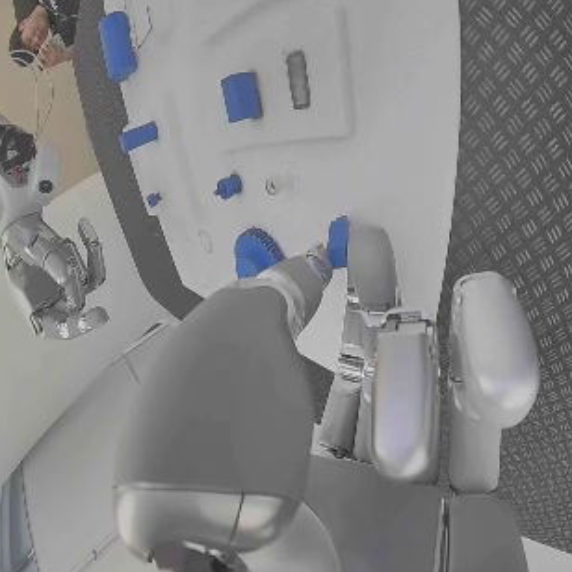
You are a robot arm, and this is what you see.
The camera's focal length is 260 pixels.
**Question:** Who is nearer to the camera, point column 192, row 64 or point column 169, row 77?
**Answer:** point column 192, row 64

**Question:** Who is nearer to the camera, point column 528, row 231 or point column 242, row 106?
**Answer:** point column 528, row 231

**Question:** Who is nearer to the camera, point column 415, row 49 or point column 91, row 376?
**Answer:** point column 415, row 49

